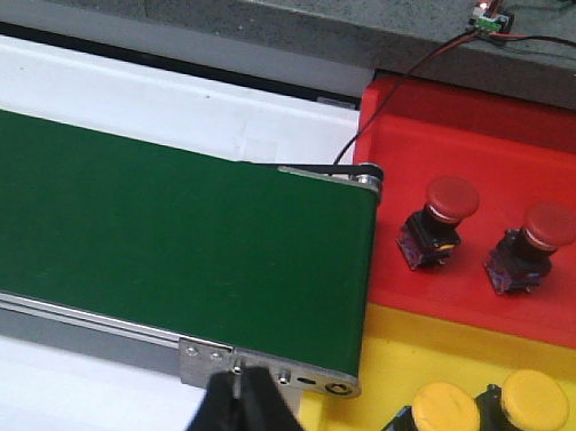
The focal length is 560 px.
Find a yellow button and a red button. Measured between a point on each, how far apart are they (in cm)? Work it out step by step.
Yellow button: at (446, 414), depth ≈ 31.9 cm
Red button: at (452, 199), depth ≈ 40.7 cm
Difference in the image plane ≈ 13.6 cm
Depth difference = 40.7 − 31.9 = 8.8 cm
Distance = √(difference in the image plane² + depth difference²) = √(13.6² + 8.8²) = 16.2 cm
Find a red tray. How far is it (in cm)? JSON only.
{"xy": [527, 153], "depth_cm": 54.3}
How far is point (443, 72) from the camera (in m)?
0.500
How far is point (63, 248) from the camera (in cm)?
37.2
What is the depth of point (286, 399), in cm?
40.0
